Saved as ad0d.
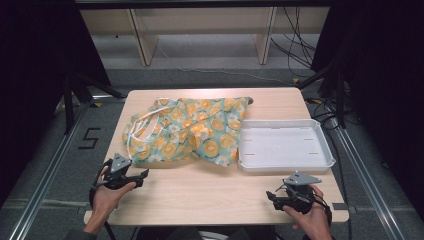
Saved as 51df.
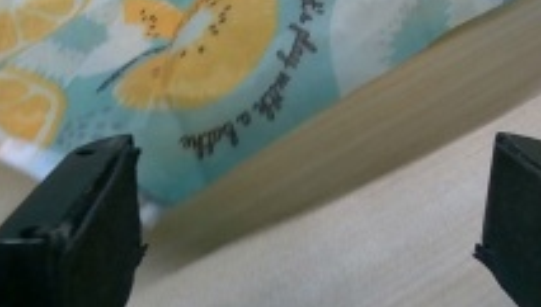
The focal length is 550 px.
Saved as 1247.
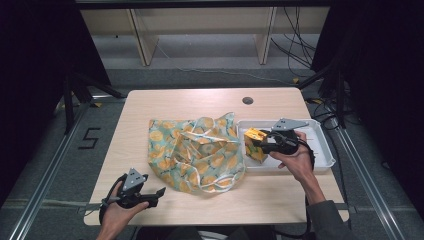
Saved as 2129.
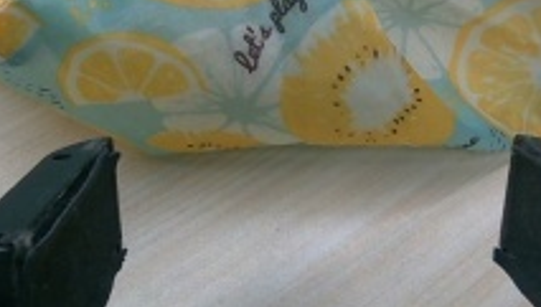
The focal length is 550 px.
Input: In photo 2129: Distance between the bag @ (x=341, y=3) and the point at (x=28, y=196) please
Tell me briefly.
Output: About 0.080 m.
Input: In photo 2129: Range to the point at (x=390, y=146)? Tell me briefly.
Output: Roughly 0.162 m from the viewpoint.
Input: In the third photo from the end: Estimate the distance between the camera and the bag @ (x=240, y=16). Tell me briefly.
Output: About 0.131 m from the camera.
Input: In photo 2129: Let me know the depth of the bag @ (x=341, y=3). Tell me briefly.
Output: Estimated at 0.125 m.
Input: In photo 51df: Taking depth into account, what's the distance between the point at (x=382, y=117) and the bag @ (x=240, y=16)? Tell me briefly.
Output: 0.056 m
